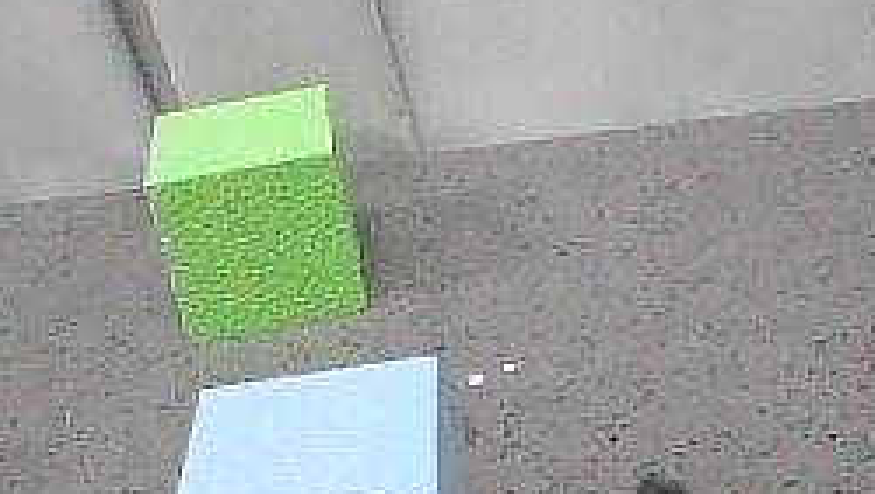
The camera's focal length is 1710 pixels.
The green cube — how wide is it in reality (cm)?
5.9 cm
